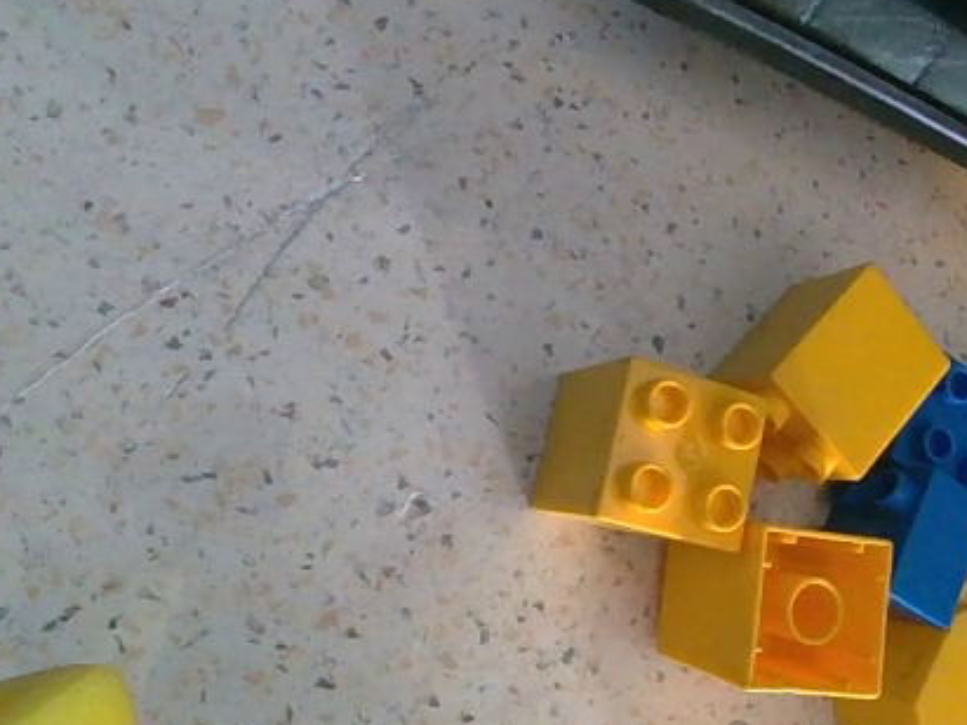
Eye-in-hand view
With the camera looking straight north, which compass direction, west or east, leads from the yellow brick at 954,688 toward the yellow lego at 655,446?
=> west
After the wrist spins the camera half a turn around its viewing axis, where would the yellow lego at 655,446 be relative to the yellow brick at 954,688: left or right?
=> right
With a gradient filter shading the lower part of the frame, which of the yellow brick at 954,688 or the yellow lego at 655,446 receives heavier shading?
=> the yellow brick
